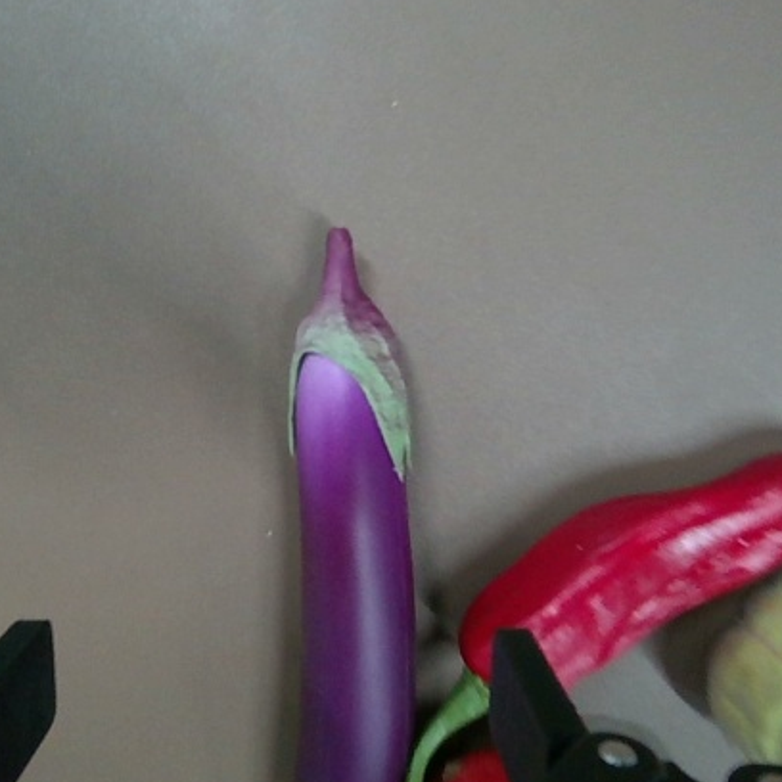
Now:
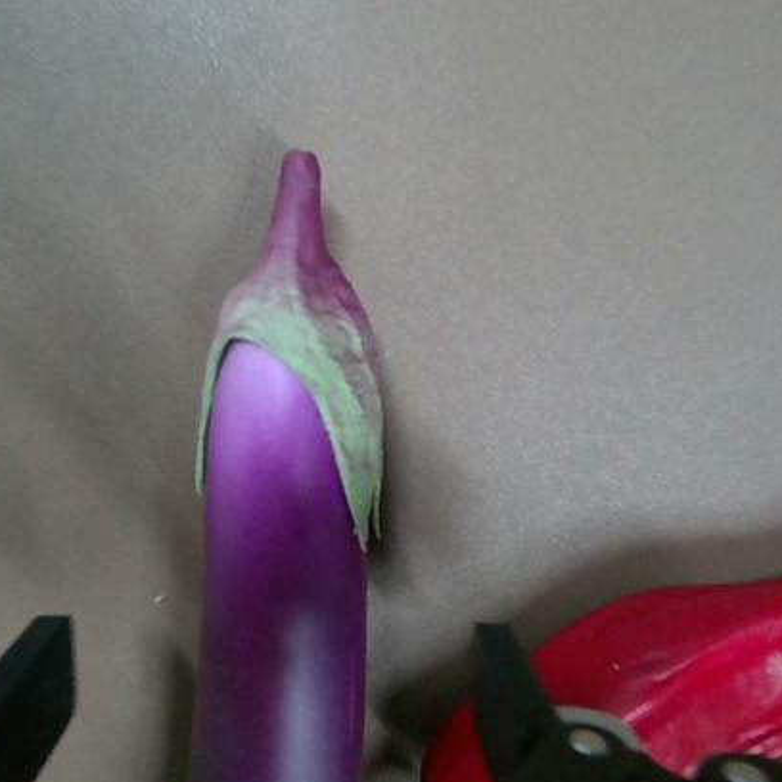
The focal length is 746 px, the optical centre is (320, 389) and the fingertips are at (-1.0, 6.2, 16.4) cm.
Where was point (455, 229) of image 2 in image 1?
[448, 264]
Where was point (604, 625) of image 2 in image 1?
[574, 523]
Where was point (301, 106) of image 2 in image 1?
[336, 193]
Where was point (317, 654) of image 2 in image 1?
[379, 573]
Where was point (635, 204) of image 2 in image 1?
[573, 234]
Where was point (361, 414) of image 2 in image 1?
[391, 393]
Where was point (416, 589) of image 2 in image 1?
[444, 511]
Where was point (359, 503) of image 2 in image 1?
[396, 451]
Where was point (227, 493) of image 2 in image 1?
[311, 456]
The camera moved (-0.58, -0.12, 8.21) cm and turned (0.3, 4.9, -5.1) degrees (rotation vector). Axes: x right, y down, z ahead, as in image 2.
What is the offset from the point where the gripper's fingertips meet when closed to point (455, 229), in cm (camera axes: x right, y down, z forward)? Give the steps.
Match in image 1: (448, 264)
Lens distortion: small
Without the rotation = (448, 264) rotated by (-0.3, -4.9, 5.1) degrees = (393, 278)
Shift in x = 393 - 455 = -62 px
Pixels from centre = 393 - 320 = 73 px
Depth = (focal length · move right - pixels from centre · move ahead) / shift = (746 · (-0.58) - 73 · 8.21) / (-62) = (-432.68 - 599.33) / (-62) = -1032.01 / (-62) = 16.6 cm
Right of the camera = (x - centre x) · depth / focal length = (455 - 320) · 16.6 / 746 = 3.0 cm
Down from the camera = (y - centre y) · depth / focal length = (229 - 389) · 16.6 / 746 = -3.6 cm
From the fingertips = (right, down, depth) - fingertips = (3.0, -3.6, 16.6) - (-1.0, 6.2, 16.4) = (4.0, -9.8, 0.2) cm
Would the fingertips close on that exact spot? no
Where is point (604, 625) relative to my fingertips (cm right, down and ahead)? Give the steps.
Match in image 1: (574, 523)
Lens distortion: small
Without the rotation = (574, 523) rotated by (-0.3, -4.9, 5.1) degrees = (492, 543)
Shift in x = 492 - 604 = -112 px
Pixels from centre = 492 - 320 = 172 px
Depth = (focal length · move right - pixels from centre · move ahead) / shift = (746 · (-0.58) - 172 · 8.21) / (-112) = (-432.68 - 1412.12) / (-112) = -1844.8 / (-112) = 16.5 cm
Right of the camera = (x - centre x) · depth / focal length = (604 - 320) · 16.5 / 746 = 6.3 cm
Down from the camera = (y - centre y) · depth / focal length = (625 - 389) · 16.5 / 746 = 5.2 cm
From the fingertips = (right, down, depth) - fingertips = (6.3, 5.2, 16.5) - (-1.0, 6.2, 16.4) = (7.3, -1.0, 0.1) cm
Would the fingertips close on that exact spot? no
